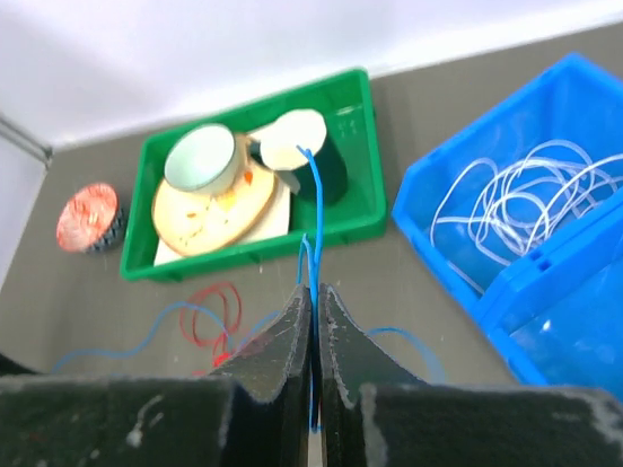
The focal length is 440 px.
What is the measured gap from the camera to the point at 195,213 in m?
0.650

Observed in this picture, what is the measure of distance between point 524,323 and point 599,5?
0.446 m

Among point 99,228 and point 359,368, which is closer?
point 359,368

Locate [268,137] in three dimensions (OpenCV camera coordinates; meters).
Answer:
(-0.052, -0.115, 0.531)

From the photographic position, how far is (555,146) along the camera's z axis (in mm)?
502

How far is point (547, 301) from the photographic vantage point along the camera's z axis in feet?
1.368

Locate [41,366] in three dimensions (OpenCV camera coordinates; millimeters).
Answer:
(-404, 198, 669)

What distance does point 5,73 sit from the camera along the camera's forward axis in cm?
77.4

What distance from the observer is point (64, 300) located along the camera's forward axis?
71.0cm

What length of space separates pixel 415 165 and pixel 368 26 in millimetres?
299

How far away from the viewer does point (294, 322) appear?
10.8 centimetres

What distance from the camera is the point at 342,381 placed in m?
0.073

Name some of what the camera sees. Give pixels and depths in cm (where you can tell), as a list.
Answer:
- white cable (519, 195)
- blue cable (318, 213)
- blue bin (598, 285): 42.6 cm

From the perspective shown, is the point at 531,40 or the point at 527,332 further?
the point at 531,40

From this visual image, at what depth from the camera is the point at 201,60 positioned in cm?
71.3

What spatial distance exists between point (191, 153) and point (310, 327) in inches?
22.83

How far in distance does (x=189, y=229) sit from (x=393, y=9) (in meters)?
0.420
